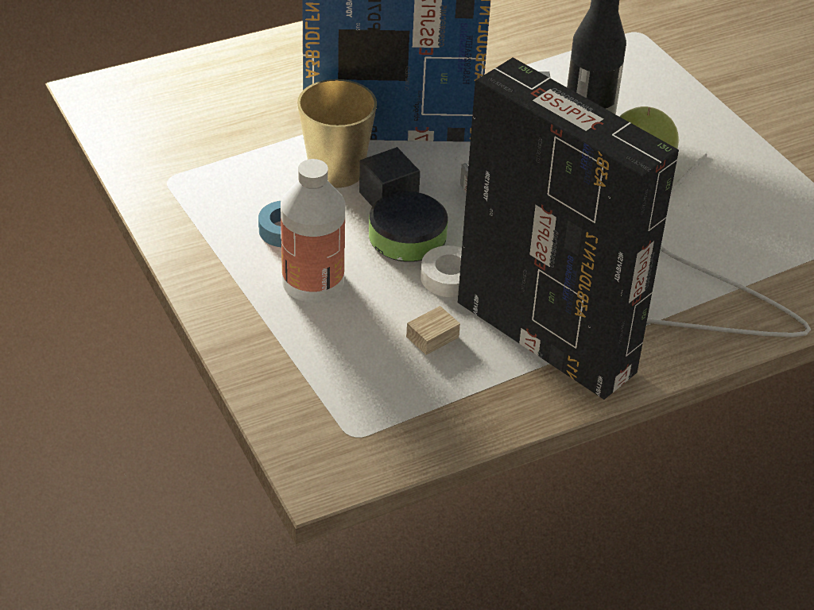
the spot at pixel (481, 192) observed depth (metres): 1.7
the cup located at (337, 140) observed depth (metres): 1.9
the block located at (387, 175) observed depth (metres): 1.9
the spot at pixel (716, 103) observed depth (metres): 2.1
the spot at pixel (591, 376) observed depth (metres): 1.7
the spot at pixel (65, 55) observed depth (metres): 3.1
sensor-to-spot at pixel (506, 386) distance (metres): 1.7
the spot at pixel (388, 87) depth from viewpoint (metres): 1.9
